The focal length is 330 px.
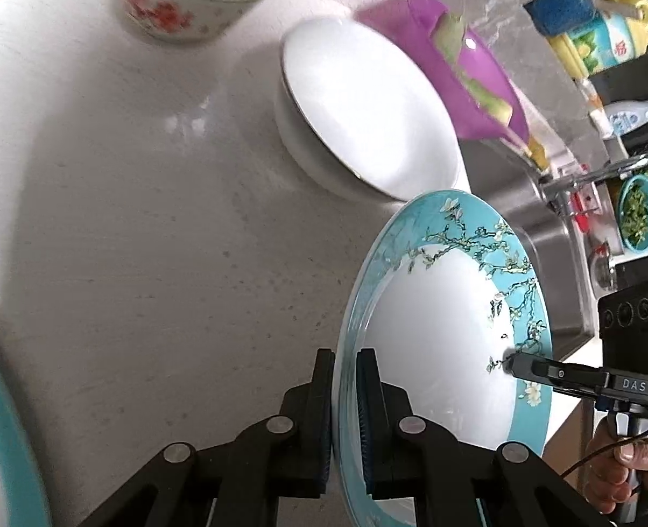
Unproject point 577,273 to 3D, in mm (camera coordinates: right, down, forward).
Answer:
(785, 21, 821)

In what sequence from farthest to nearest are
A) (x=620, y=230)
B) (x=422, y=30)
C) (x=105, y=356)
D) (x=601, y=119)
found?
(x=620, y=230) > (x=601, y=119) > (x=422, y=30) > (x=105, y=356)

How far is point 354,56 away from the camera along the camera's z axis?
0.255 meters

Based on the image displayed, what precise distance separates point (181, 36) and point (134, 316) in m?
0.184

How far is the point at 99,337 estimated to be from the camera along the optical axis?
12.7 centimetres

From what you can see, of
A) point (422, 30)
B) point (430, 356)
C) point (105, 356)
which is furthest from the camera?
point (422, 30)

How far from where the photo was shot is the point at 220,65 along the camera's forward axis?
0.194m

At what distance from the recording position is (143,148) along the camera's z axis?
15.7 centimetres

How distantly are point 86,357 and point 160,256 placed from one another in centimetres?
6.2

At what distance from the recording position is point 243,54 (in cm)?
20.6

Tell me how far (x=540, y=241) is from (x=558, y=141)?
0.347m

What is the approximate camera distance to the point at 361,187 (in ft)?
0.620

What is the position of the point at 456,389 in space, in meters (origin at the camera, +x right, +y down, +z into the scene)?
(0.073, 0.070, 0.165)

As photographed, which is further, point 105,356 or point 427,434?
point 105,356

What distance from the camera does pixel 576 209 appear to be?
83.2 centimetres

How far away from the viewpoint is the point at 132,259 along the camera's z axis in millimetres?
144

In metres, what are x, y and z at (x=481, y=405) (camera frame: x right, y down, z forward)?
(0.096, 0.087, 0.175)

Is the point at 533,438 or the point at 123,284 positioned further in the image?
the point at 533,438

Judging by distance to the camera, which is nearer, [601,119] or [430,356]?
[430,356]

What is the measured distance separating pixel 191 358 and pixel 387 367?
0.308 feet

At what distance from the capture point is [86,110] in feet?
0.455

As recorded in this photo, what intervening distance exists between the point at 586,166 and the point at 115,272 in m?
1.243

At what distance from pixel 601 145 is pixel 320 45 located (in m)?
0.980
